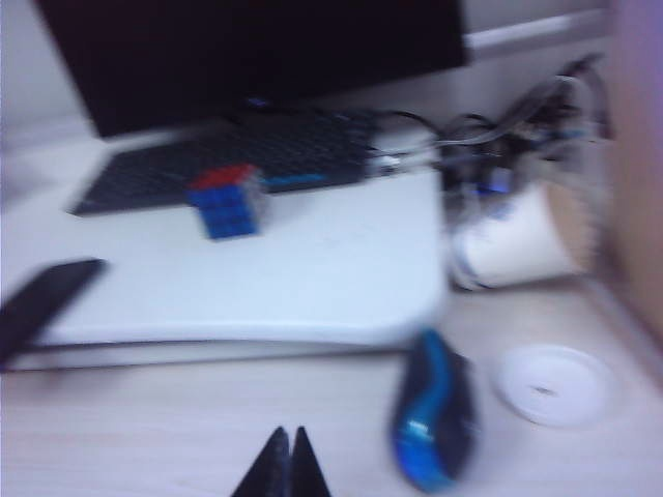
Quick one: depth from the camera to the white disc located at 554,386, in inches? approximately 12.1 inches
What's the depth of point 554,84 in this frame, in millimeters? approximately 620 millimeters
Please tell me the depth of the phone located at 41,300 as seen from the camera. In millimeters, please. approximately 452 millimeters
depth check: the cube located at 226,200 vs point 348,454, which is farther the cube located at 226,200
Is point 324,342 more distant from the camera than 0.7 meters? no
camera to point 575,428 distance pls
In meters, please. approximately 0.280 meters
